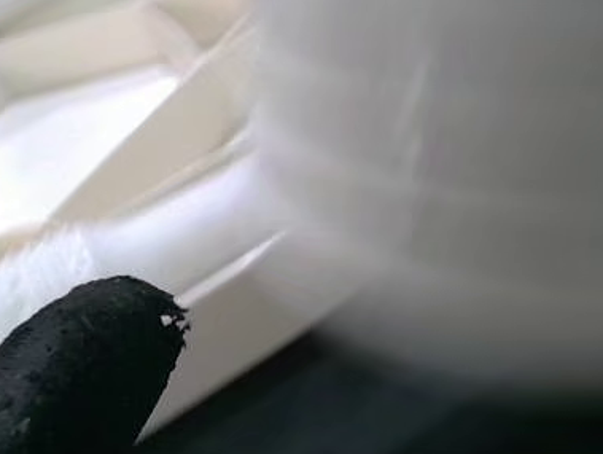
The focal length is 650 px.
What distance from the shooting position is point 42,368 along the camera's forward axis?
0.223ft

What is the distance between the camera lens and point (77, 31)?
346 mm

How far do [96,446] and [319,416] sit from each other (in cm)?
9.3

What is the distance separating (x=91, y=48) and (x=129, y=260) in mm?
221

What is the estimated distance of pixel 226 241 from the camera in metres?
0.163

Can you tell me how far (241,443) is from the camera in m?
0.160

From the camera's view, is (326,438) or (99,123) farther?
(99,123)

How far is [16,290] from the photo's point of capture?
161mm

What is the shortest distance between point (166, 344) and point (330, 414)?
0.074 m

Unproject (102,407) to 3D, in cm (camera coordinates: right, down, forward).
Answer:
(-2.3, 2.1, 7.5)

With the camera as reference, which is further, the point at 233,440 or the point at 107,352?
the point at 233,440

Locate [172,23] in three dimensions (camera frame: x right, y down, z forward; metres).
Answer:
(-0.064, -0.102, 0.329)

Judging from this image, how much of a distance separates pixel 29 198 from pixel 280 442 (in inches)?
7.11

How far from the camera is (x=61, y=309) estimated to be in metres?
0.080

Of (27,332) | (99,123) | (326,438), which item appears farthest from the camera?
(99,123)

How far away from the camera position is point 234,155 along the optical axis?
0.185m

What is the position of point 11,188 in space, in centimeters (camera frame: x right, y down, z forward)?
(-12.9, -1.7, 29.4)

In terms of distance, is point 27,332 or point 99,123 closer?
point 27,332

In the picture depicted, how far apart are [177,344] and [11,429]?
4.3 centimetres

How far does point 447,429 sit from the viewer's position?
150 millimetres

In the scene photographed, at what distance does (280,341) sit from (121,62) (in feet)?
0.737

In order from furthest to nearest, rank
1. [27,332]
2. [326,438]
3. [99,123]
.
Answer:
[99,123] > [326,438] > [27,332]

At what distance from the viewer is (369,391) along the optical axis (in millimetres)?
161
